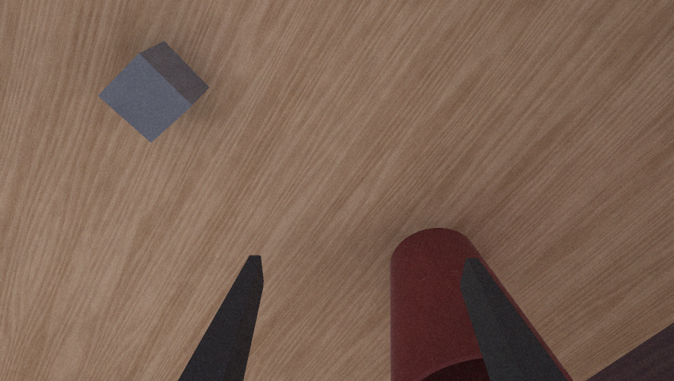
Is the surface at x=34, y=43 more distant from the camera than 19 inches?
No
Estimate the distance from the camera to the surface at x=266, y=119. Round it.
Approx. 9 inches
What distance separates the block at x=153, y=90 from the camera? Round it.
Approx. 7 inches
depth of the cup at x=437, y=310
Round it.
Approx. 8 inches
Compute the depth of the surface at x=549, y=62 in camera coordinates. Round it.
Approx. 8 inches
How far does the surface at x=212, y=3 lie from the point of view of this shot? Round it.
Approx. 8 inches
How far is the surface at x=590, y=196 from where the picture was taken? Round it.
Approx. 10 inches
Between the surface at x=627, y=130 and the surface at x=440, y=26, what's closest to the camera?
The surface at x=440, y=26
